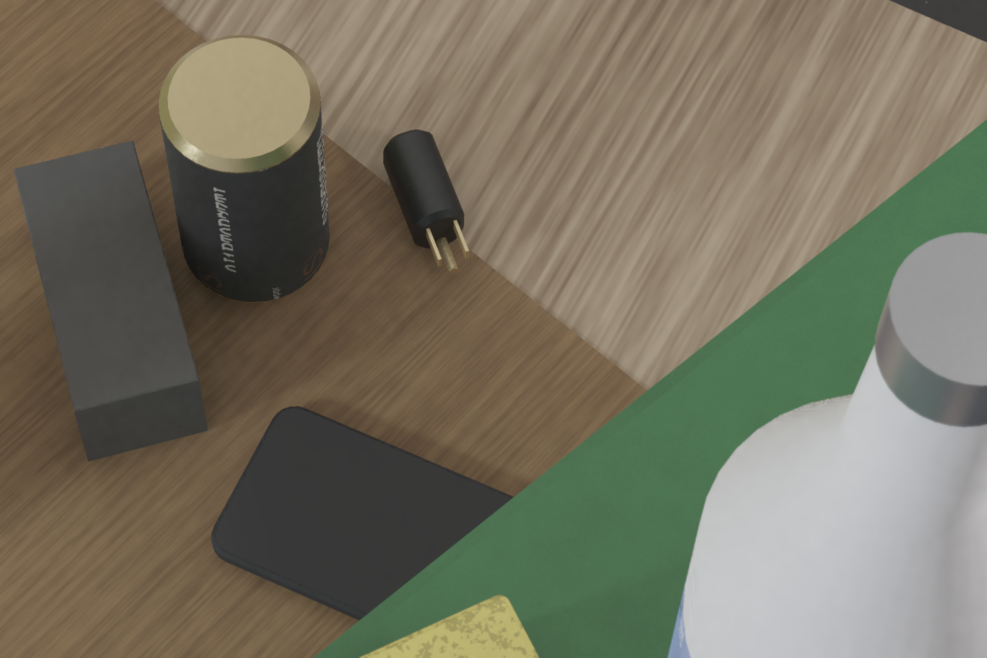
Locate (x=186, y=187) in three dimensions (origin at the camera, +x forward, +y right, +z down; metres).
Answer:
(1.102, -0.127, -0.059)

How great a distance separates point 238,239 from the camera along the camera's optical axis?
1.12 metres

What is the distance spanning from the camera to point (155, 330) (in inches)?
43.86

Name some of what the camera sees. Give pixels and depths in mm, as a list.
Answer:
- can (247, 166): 1072 mm
- block (111, 300): 1120 mm

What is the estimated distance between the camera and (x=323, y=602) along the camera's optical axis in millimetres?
1111

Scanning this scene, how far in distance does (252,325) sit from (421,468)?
104 millimetres

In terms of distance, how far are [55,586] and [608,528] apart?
413 millimetres

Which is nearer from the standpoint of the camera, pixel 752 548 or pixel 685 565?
pixel 752 548

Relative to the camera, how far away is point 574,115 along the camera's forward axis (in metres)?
1.23

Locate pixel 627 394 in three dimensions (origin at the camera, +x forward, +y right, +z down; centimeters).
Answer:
(116.2, 5.8, 2.9)

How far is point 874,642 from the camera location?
532mm

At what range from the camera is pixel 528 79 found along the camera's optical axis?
123.6 centimetres

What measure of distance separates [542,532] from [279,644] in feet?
1.19

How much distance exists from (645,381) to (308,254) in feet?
0.52

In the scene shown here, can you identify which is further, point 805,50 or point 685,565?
point 805,50

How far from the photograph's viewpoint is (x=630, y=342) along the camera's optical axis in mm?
1175

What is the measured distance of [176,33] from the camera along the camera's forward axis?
1242 millimetres

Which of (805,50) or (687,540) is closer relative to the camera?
(687,540)
